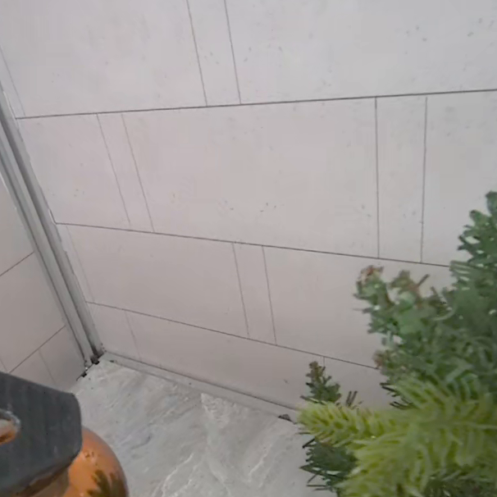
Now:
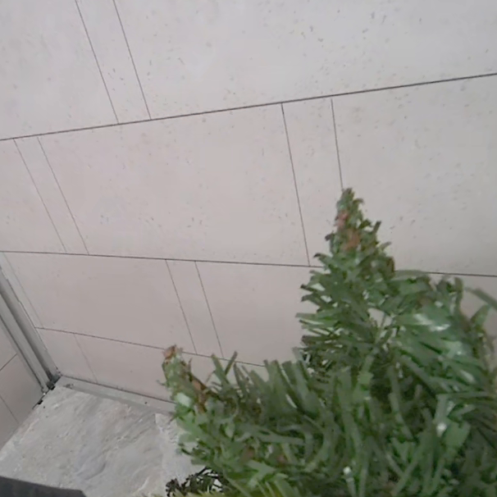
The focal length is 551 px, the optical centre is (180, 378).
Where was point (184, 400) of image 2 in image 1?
[404, 300]
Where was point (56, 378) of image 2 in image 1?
[101, 353]
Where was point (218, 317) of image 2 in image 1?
[277, 303]
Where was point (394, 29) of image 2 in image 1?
out of view
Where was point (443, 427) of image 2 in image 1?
out of view
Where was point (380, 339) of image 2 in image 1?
out of view
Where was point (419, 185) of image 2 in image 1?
out of view
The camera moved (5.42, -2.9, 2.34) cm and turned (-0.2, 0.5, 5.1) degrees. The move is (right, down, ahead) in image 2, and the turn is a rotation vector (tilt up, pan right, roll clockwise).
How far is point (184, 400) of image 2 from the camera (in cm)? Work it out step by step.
Match in image 1: (404, 300)
Lens distortion: small
Corrected for the turn = (404, 300) rotated by (0.2, -0.5, -5.1) degrees = (391, 279)
Disparity in x = 391 − 184 = 207 px
Pixels from centre = 391 − 180 = 211 px
Depth = (focal length × move right − pixels from centre × move ahead) ÷ disparity = (551 × 5.42 − 211 × 2.34) ÷ 207 = (2986.42 − 493.74) ÷ 207 = 2492.68 ÷ 207 = 12.0 cm
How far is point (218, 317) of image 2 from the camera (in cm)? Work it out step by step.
Match in image 1: (277, 303)
Lens distortion: small
Corrected for the turn = (277, 303) rotated by (0.2, -0.5, -5.1) degrees = (265, 293)
Disparity in x = 265 − 218 = 47 px
Pixels from centre = 265 − 180 = 85 px
Depth = (focal length × move right − pixels from centre × move ahead) ÷ disparity = (551 × 5.42 − 85 × 2.34) ÷ 47 = (2986.42 − 198.9) ÷ 47 = 2787.52 ÷ 47 = 59.3 cm
